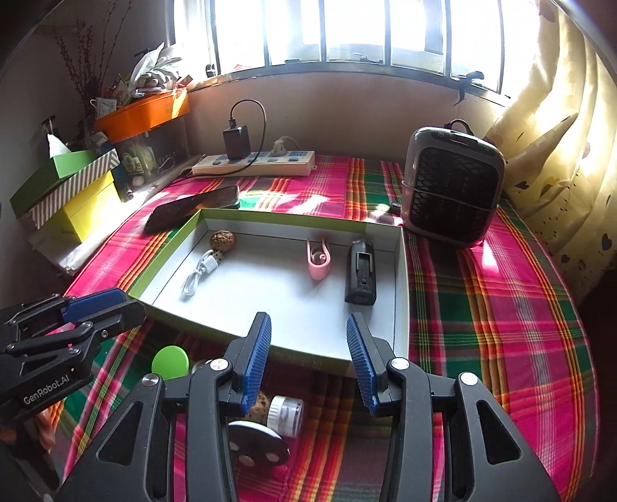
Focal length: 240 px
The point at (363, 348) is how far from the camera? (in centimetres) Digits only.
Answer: 8.7
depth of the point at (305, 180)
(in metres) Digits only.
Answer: 0.400
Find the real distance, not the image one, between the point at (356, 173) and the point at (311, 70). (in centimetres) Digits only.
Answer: 27.0
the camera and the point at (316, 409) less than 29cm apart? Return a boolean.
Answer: True
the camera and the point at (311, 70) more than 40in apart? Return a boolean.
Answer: False
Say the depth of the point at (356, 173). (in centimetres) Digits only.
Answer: 41.7
